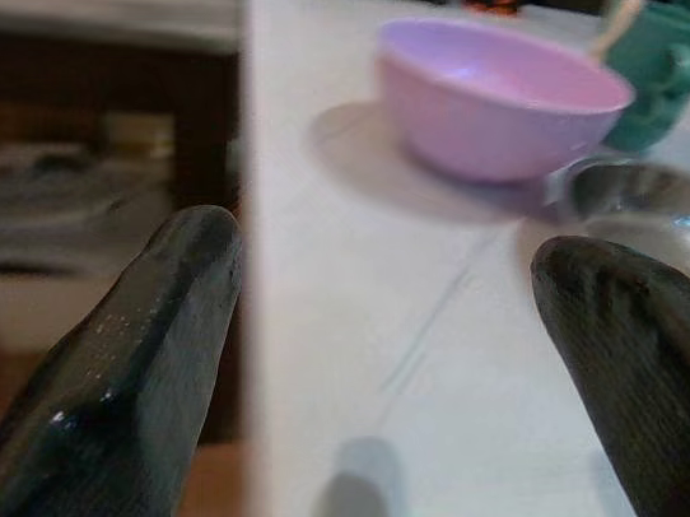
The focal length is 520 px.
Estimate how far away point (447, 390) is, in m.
0.18
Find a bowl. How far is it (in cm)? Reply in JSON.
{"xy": [494, 103], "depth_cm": 23.4}
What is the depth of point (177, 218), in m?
0.09
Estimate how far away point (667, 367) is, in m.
0.07
